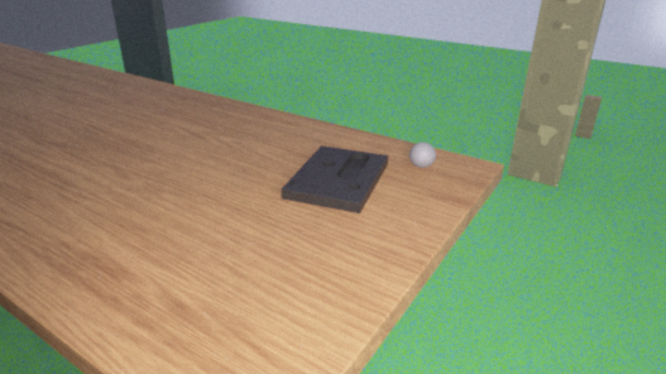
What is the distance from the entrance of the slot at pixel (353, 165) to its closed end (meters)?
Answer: ~0.011 m
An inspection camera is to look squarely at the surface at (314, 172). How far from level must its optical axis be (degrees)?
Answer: ~90°
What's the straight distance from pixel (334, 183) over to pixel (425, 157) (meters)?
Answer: ~0.152 m
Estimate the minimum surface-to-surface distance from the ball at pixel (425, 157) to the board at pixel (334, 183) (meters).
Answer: ~0.032 m
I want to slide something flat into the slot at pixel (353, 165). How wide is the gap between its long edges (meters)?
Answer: ~0.031 m
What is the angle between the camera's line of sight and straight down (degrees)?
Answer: ~61°
